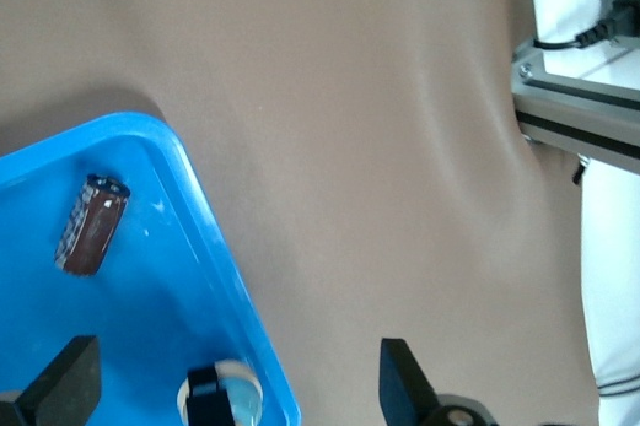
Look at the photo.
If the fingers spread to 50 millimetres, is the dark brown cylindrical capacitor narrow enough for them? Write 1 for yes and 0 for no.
1
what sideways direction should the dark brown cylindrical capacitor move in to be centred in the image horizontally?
right
